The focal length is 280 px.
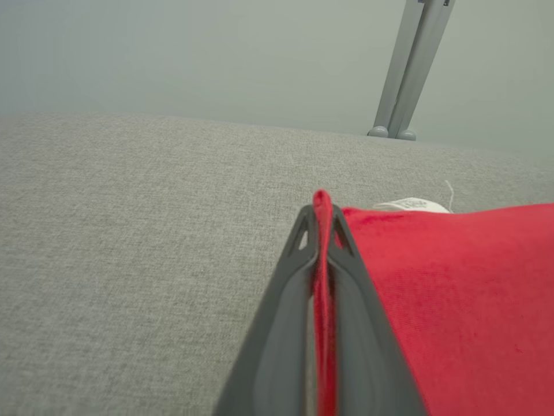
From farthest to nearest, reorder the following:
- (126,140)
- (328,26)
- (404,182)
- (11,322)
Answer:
(328,26)
(126,140)
(404,182)
(11,322)

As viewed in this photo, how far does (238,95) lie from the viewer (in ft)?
1.702

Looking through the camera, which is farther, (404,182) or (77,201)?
(404,182)

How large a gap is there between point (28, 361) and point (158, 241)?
71 millimetres

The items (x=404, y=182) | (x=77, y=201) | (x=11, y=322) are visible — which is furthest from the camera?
(x=404, y=182)

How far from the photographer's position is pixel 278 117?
0.542 meters

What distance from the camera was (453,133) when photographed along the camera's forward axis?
0.536m

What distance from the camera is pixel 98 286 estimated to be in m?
0.145

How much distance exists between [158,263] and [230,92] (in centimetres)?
43.3

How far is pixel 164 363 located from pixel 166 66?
0.502m

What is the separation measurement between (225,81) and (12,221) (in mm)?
405

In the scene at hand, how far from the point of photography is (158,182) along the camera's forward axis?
20.3 cm

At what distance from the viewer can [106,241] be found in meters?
0.165

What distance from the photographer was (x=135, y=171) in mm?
212

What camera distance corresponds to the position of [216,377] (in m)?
0.117

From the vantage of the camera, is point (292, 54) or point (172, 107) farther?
point (172, 107)

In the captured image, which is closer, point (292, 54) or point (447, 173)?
point (447, 173)

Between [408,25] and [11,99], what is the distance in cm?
72.7

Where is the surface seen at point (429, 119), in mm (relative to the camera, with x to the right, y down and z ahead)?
(305, -178, 523)

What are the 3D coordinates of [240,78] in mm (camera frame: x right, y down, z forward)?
(-62, -228, 496)

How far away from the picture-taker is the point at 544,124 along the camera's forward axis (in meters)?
0.493

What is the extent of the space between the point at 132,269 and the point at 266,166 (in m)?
0.115

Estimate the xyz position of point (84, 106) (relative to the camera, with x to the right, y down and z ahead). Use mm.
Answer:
(-358, -190, 554)
